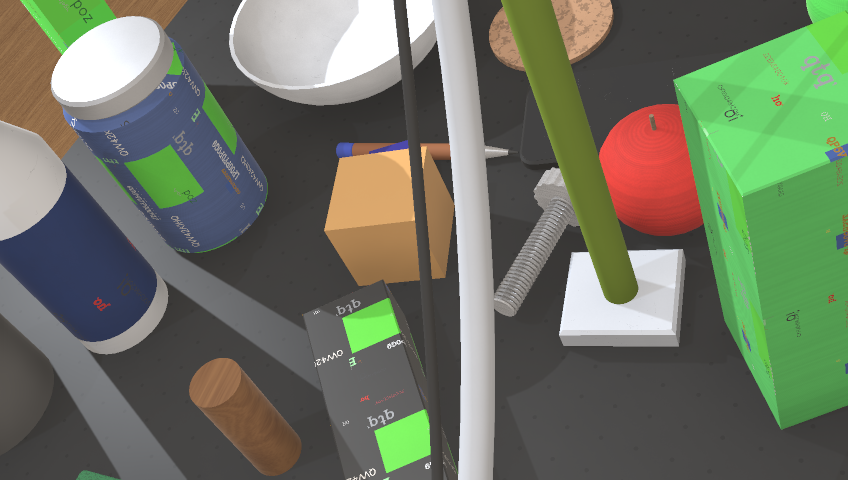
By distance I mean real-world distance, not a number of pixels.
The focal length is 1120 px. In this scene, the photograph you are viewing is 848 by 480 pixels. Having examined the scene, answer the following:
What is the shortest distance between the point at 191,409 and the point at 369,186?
0.170 metres

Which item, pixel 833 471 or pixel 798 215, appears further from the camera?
pixel 833 471

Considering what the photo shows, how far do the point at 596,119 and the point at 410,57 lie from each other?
15.00 inches

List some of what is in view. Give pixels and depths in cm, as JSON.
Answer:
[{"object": "bolt", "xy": [537, 243], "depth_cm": 62.3}, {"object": "cube", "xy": [387, 217], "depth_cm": 63.1}]

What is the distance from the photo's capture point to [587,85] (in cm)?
71.1

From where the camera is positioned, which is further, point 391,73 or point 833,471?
point 391,73

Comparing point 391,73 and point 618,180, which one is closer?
point 618,180

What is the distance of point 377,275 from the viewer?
2.198 ft

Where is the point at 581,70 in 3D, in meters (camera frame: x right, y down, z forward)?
(0.103, -0.111, 0.733)

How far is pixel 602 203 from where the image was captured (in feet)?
1.750

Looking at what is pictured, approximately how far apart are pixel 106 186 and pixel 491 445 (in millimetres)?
525

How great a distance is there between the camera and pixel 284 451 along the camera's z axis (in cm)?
60.7

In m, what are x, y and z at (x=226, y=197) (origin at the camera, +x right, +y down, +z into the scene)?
(-0.126, -0.027, 0.711)

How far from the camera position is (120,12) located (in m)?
2.593

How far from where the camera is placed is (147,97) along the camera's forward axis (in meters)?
0.646

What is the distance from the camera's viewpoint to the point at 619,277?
57.7 centimetres

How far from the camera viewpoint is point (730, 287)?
1.704ft

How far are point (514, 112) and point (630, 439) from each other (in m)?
0.253
